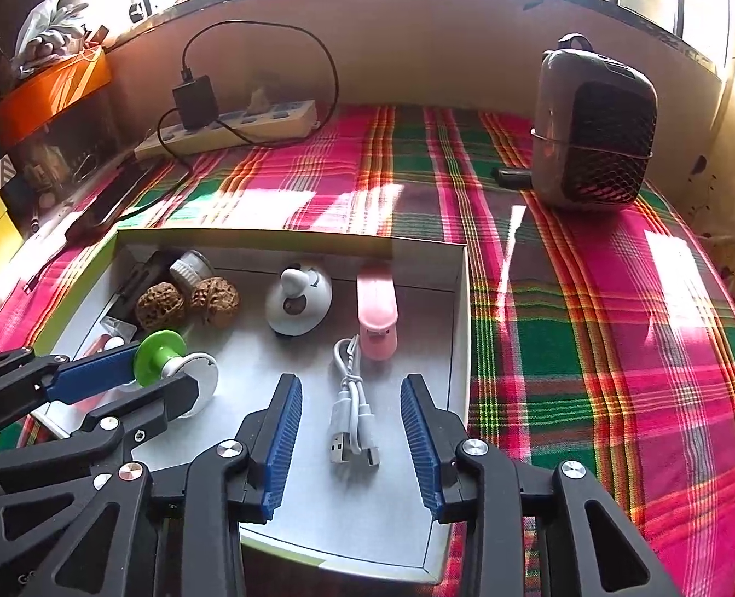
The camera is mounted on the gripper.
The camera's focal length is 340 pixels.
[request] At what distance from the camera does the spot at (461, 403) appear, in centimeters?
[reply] Approx. 11.8 cm
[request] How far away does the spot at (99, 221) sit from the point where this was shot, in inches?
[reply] Approx. 10.1 in
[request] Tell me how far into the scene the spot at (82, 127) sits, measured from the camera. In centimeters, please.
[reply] Approx. 34.9 cm
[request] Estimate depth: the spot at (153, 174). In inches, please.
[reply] Approx. 13.1 in
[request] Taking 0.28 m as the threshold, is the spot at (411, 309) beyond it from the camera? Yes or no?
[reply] No
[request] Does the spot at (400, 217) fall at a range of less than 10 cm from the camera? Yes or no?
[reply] No
